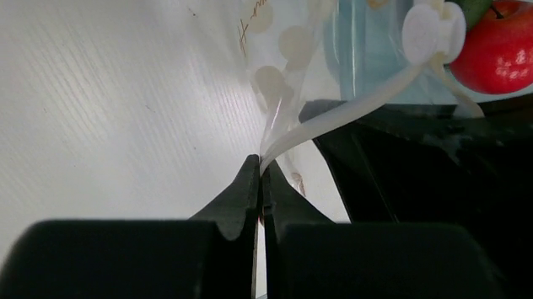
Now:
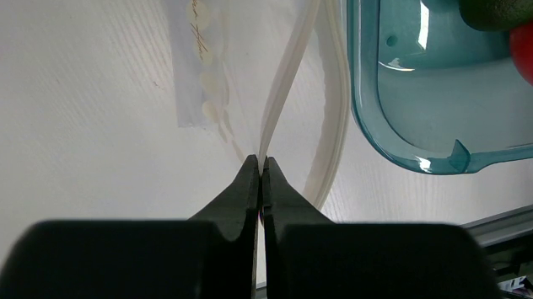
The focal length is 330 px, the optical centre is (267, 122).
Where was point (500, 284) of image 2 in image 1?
on the gripper
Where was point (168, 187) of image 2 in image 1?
[158, 211]
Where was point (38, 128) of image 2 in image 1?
[19, 162]
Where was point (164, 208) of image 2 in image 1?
hidden
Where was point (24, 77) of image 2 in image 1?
[8, 107]
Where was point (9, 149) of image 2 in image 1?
out of view
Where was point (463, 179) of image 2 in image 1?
hidden
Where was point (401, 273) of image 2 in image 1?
on the gripper
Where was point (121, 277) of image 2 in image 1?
on the gripper
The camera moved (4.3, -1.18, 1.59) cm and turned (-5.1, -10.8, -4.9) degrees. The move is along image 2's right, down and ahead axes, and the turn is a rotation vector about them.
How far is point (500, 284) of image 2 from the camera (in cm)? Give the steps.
In image 1: it moves with the camera, so can't triangulate
Estimated depth ~ 3.0 cm
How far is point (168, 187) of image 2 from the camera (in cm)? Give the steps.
In image 1: (158, 211)
Lens distortion: small
Without the rotation = (158, 211) rotated by (5.1, 10.8, 4.9) degrees = (220, 171)
Parallax in x = 220 - 168 = 52 px
Pixels from centre = 220 - 267 = -47 px
Depth = (focal length * move right - pixels from centre * move ahead) / parallax = (330 * 4.3 - (-47) * 1.59) / 52 = (1419 - (-74.73)) / 52 = 1493.73 / 52 = 28.7 cm
